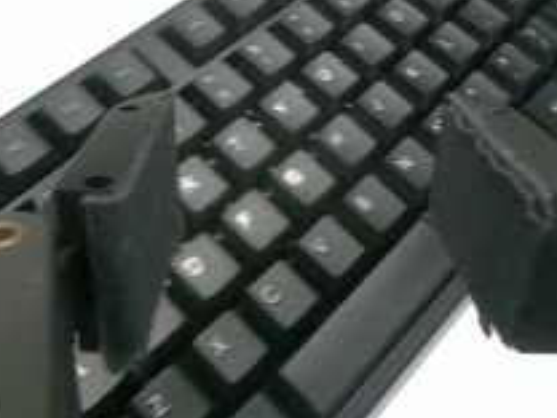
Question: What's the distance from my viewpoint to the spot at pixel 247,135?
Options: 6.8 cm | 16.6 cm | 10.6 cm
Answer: 16.6 cm

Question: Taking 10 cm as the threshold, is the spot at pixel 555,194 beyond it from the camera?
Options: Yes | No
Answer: No

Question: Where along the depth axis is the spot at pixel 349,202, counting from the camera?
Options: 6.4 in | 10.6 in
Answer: 6.4 in

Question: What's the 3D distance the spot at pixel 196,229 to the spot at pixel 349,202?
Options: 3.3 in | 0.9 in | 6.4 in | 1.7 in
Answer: 1.7 in

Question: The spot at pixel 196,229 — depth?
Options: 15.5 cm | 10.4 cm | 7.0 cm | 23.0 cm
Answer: 15.5 cm

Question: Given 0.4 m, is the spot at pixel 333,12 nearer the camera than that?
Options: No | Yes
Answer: Yes

